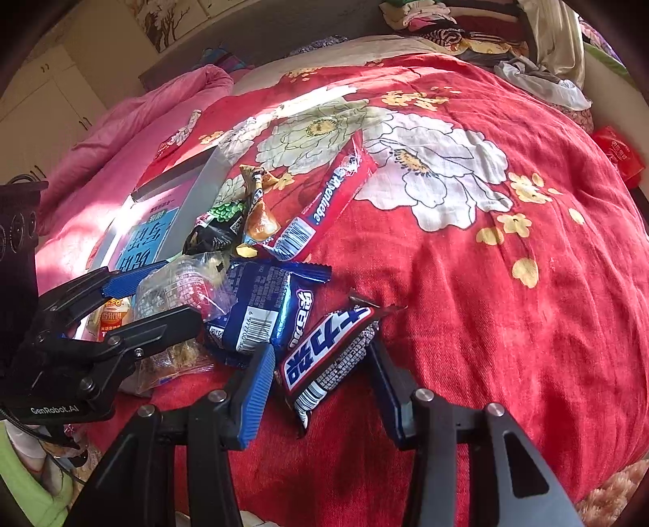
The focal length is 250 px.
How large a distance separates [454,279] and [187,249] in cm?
17.5

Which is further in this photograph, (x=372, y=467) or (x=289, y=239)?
(x=289, y=239)

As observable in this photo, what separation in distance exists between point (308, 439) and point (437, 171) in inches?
7.51

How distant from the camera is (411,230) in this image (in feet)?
0.47

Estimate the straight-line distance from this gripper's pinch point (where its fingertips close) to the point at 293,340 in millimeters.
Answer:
18

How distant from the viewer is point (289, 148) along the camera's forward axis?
0.25 metres

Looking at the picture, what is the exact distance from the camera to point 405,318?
0.375 ft

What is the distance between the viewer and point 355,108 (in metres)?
0.24

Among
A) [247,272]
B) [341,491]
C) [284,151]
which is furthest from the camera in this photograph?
[284,151]

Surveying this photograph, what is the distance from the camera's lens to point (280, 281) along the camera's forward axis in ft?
0.44

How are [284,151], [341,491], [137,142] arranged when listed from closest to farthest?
[341,491]
[284,151]
[137,142]

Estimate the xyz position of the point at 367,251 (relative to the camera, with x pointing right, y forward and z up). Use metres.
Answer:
(0.027, 0.143, 0.019)

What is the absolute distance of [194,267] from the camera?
0.13m

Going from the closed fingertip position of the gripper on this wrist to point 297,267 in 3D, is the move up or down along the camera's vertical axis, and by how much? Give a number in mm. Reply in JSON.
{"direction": "up", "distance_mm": 45}

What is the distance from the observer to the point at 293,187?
19.6 centimetres

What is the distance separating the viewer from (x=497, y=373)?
0.272 feet

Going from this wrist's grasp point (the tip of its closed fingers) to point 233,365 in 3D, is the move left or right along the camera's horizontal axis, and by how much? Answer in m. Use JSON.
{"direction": "left", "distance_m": 0.053}

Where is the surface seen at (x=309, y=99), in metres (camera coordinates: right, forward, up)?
(-0.021, 0.330, 0.306)

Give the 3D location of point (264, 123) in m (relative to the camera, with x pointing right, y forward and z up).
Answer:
(-0.087, 0.317, 0.245)

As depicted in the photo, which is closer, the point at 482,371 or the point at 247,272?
the point at 482,371

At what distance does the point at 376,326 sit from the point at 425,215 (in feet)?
0.28

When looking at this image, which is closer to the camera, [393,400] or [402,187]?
[393,400]

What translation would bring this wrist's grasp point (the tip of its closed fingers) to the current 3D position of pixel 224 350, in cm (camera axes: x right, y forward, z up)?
(-5.8, 0.5, -0.3)

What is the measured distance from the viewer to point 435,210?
14.5cm

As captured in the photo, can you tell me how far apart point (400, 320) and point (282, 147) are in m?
0.24

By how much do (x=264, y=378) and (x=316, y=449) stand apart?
44 mm

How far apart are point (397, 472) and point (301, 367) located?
0.07 meters
